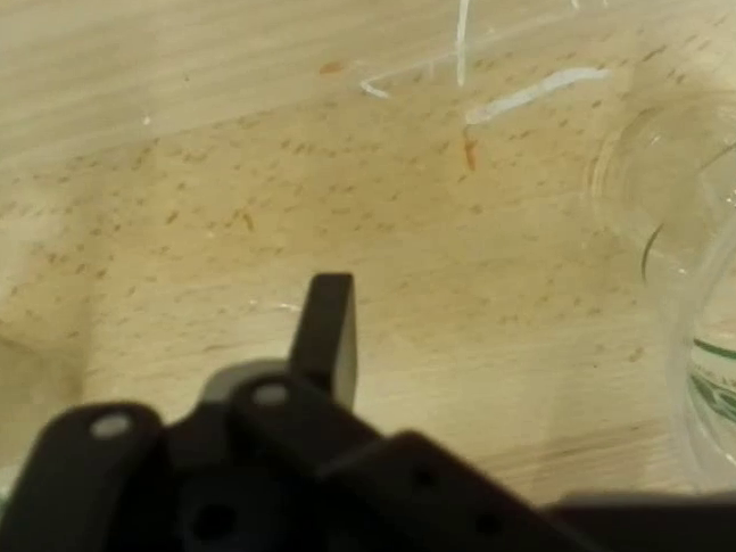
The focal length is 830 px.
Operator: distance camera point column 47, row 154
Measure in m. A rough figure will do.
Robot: 0.25 m
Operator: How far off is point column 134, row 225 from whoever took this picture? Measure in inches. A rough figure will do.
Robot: 10 in
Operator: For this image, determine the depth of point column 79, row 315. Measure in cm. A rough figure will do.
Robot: 27 cm
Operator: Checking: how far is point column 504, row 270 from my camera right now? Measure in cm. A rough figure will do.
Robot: 26 cm
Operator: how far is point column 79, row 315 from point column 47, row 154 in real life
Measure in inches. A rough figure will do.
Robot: 2 in
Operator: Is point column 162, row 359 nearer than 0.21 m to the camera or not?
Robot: no
